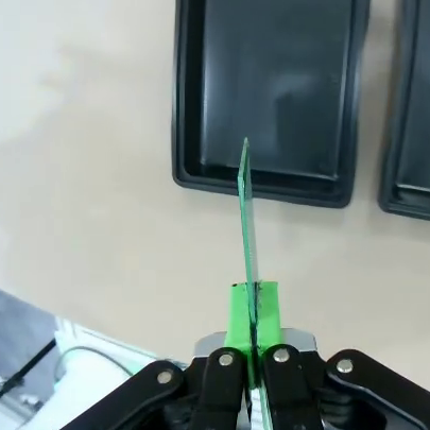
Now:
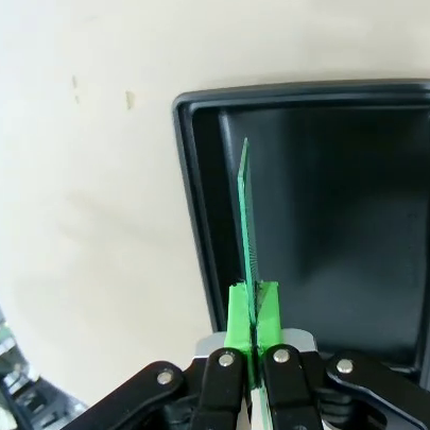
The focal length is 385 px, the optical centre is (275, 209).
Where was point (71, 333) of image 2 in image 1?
[21, 200]
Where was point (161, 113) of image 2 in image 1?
out of view
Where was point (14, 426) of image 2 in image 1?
out of view
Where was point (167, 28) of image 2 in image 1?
out of view
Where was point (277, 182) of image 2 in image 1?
[241, 16]
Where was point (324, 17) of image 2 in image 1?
out of view
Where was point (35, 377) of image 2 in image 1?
out of view
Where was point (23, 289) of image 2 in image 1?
out of view
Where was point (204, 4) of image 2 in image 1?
out of view
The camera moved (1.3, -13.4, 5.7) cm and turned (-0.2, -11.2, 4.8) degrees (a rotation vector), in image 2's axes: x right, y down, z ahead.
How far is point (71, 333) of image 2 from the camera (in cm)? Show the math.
Match in image 1: (21, 200)
Lens distortion: too large to triangulate
Estimated depth ≈ 38.5 cm
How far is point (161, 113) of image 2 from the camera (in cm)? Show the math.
Match in image 1: out of view, so can't triangulate
Estimated depth ≈ 22.8 cm
